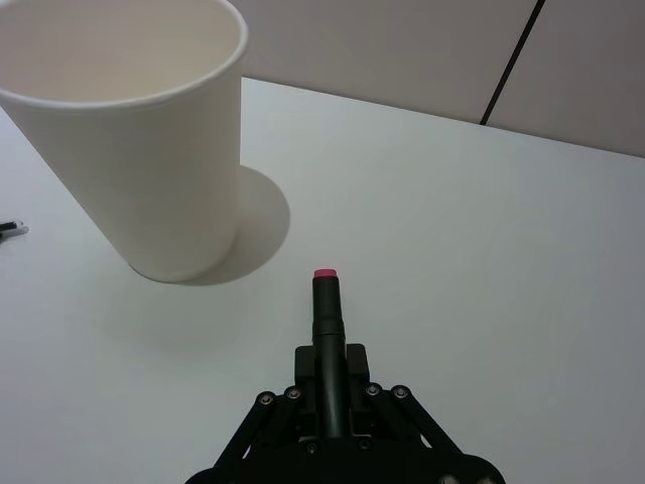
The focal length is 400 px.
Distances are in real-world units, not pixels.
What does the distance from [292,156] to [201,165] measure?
13.1cm

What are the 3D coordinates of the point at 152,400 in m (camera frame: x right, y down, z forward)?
(-0.077, 0.073, 0.182)

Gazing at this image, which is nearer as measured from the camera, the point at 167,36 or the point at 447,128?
the point at 167,36

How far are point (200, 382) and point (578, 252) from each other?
23.6 cm

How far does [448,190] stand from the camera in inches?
10.30

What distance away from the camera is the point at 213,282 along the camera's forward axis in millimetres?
213

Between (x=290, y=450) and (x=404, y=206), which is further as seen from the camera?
(x=404, y=206)

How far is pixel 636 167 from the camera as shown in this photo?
0.297m

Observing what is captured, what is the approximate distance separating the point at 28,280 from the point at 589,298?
0.312 metres

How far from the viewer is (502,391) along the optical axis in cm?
19.5

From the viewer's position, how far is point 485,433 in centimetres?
18.4

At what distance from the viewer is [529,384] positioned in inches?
7.80

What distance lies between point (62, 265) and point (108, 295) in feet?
0.109

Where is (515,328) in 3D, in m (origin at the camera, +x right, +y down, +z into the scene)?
(0.106, 0.047, 0.215)

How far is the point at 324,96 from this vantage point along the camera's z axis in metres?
0.314

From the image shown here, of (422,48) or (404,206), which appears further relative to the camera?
(422,48)

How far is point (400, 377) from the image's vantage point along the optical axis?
0.196m
